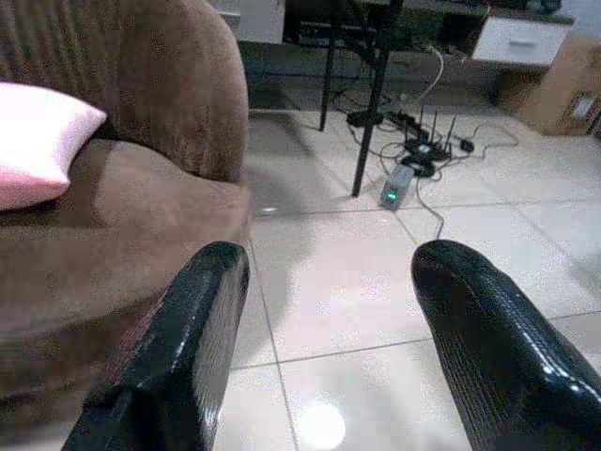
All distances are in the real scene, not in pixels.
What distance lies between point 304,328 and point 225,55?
2.094 ft

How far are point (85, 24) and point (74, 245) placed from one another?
0.480 m

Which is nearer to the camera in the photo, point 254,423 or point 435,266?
point 435,266

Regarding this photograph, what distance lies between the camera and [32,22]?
0.732 meters

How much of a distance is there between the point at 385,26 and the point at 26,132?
0.945 metres

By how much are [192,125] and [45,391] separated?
0.496 metres

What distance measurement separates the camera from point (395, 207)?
1412mm

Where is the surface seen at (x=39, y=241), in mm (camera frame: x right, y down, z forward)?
(-370, 24, 538)

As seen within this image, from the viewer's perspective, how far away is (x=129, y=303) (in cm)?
55.1

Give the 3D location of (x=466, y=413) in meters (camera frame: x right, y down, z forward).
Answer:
(0.033, 0.038, 0.078)

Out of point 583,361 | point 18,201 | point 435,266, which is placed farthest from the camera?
point 18,201

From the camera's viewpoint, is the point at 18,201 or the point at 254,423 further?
the point at 254,423

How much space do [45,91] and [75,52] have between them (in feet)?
0.442

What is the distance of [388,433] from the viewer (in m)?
0.784

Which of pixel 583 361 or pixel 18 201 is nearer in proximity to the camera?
pixel 583 361

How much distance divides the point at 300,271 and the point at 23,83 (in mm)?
768

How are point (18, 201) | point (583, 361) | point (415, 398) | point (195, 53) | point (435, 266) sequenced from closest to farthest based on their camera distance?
point (583, 361) < point (435, 266) < point (18, 201) < point (195, 53) < point (415, 398)

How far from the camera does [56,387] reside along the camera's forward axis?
0.584 metres

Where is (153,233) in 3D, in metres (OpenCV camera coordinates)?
(-0.236, 0.015, 0.605)

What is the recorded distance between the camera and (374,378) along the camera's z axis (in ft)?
2.878

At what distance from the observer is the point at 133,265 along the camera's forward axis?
1.839ft

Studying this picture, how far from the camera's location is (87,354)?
562 mm

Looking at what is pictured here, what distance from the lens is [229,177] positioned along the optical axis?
0.781m
